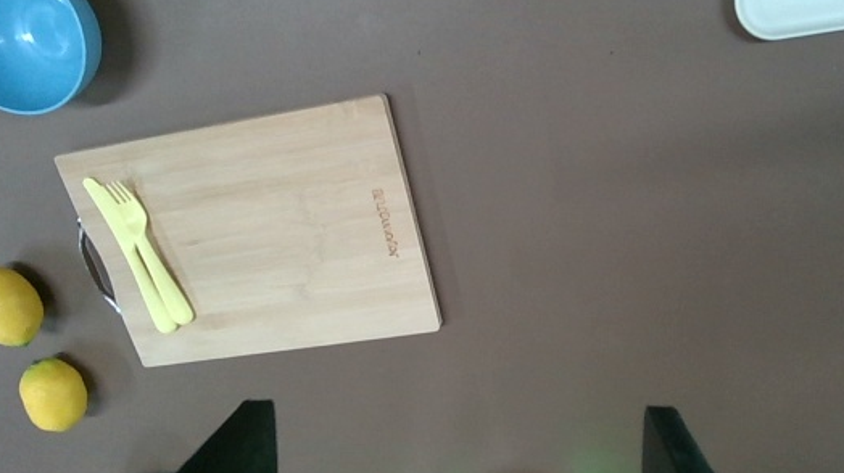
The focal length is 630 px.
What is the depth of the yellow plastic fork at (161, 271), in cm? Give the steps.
Real size ≈ 15.4 cm
Opposite edges: (117, 182), (187, 322)
Size in pixels = √((187 − 117)² + (322 − 182)²) = 157 px
Distance from the camera = focal length × real size ÷ size in pixels = 630 × 15.4 ÷ 157 = 61.8 cm
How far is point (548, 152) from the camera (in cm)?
56.9
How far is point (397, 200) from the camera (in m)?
0.580
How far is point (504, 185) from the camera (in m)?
0.583
